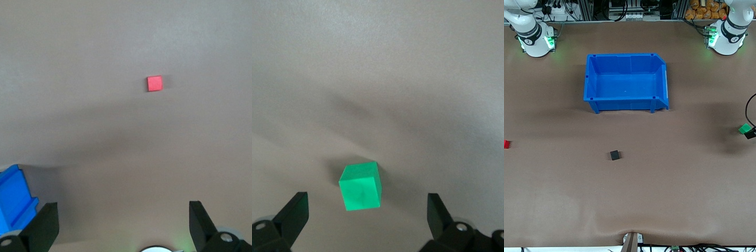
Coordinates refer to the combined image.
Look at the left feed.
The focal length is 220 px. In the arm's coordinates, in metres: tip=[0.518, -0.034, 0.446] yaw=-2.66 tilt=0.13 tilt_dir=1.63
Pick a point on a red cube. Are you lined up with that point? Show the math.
Red cube: at (154, 83)
Going straight down, the gripper lands at: (141, 108)
Offset right in the image ≈ 0.033 m
Offset up in the image ≈ 0.065 m
Image right, in the arm's axes = (cos(yaw), sin(yaw)) = (cos(-2.66), sin(-2.66)) = (-0.886, -0.463)
Image up, in the arm's axes = (-sin(yaw), cos(yaw)) = (0.463, -0.886)
Move = offset right × image right + offset up × image up = 0.033 × (-0.886, -0.463) + 0.065 × (0.463, -0.886) = (0.001, -0.073) m
New position = tip + move = (0.518, -0.034) + (0.001, -0.073) = (0.519, -0.107) m
Length of the move = √(0.001² + (-0.073)²) = 0.073 m
Lined up (within 0.02 m)? 0.073 ≥ 0.02, so no
